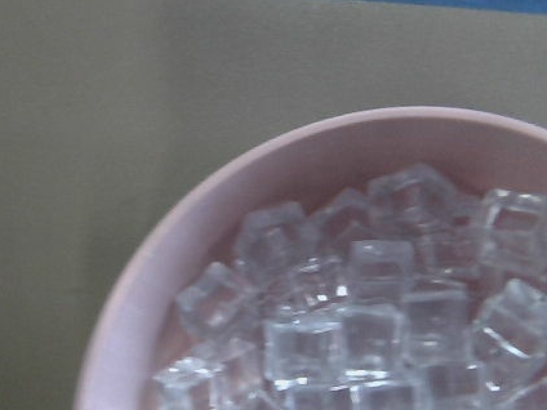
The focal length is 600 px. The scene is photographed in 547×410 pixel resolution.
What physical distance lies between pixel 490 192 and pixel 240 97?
124 mm

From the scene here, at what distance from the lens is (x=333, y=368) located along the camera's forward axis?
211 mm

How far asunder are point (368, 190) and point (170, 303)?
8.6cm

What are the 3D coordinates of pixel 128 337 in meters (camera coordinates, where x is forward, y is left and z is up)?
(0.191, 0.047, -0.043)

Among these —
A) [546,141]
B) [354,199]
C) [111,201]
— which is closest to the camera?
[546,141]

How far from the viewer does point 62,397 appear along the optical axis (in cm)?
26.7

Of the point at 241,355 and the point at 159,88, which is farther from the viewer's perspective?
the point at 159,88

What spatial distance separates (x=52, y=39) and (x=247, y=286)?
16.0cm

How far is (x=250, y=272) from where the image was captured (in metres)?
0.231

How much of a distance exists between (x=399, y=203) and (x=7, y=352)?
0.624 ft

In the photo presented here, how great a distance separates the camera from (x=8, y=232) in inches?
10.91

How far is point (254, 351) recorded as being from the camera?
0.735 ft

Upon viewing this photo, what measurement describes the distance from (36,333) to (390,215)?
0.170 m

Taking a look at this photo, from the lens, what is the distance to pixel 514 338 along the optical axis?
21.8 cm

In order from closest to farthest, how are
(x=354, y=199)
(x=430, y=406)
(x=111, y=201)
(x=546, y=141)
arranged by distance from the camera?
(x=546, y=141) → (x=430, y=406) → (x=354, y=199) → (x=111, y=201)

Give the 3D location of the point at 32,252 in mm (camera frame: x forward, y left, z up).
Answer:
(276, 114, -22)

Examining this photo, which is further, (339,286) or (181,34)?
(181,34)

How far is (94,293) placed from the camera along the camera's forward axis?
10.77 inches

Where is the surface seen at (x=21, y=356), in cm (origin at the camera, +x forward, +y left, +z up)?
(26.9, 11.8, -7.1)

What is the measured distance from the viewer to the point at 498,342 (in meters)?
0.217

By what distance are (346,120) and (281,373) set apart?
0.308 ft

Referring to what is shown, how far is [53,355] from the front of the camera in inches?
10.61
